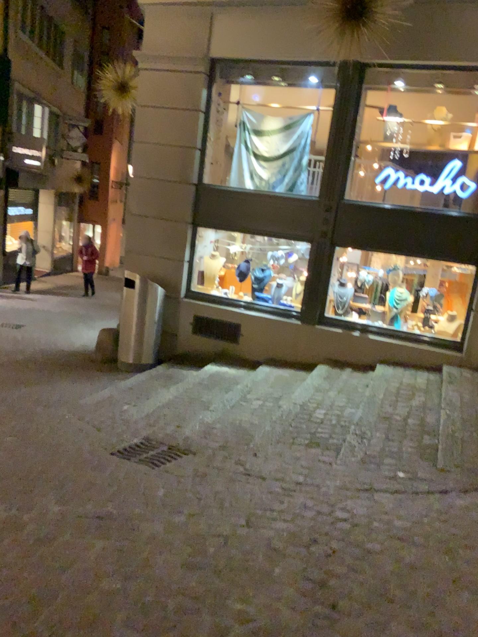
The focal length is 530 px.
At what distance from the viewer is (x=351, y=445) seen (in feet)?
12.3

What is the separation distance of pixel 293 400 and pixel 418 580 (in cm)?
252

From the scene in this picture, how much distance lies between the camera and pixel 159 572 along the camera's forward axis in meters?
2.18

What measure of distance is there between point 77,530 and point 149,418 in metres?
1.83

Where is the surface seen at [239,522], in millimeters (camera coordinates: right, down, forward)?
(4, 1057, 2652)

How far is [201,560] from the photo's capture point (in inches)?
90.2

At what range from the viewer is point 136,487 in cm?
302

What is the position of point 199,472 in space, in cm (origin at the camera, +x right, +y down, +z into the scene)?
(-24, 100, 329)

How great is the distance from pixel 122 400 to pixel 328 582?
2.97 meters

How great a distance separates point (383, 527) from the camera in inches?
104

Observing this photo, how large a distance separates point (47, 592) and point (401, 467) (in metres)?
2.22

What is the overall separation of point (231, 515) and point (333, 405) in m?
1.99

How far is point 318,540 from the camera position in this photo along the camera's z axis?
2512 mm

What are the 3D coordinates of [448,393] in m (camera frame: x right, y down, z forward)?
(1.86, 0.73, 4.70)

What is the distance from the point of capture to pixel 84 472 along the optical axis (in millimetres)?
3209

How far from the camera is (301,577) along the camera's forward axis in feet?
7.21

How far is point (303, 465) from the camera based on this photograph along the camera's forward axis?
11.3 feet
